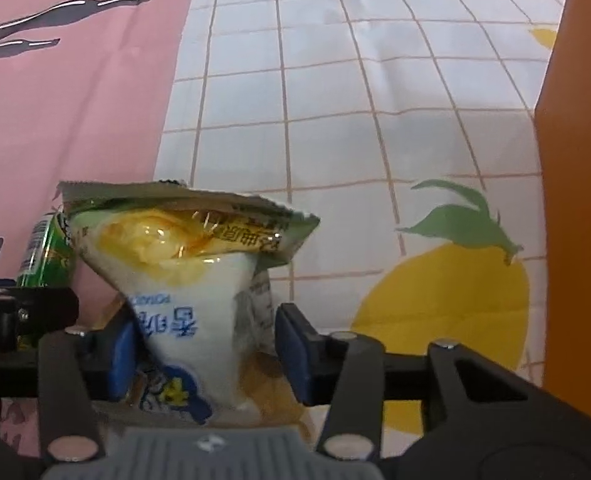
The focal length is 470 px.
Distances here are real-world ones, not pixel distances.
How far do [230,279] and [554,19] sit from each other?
1.130 ft

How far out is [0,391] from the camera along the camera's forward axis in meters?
0.076

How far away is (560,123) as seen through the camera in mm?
198

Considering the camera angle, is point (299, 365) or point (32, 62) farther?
point (32, 62)

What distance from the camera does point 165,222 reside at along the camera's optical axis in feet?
0.418

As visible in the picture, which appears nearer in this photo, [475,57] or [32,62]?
[475,57]

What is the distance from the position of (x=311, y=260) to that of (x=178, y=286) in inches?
3.59

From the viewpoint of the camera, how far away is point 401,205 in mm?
216

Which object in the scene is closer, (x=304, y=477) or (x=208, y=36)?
(x=304, y=477)

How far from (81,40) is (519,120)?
324 millimetres

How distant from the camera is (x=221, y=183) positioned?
0.229 meters

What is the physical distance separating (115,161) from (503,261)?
206mm

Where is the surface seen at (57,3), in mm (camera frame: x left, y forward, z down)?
(226, 373, -232)

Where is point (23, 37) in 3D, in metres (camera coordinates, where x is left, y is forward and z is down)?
(0.239, 0.340, -0.181)

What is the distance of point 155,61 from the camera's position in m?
0.293

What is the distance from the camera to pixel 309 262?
0.663ft

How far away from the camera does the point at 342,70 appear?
0.273 metres
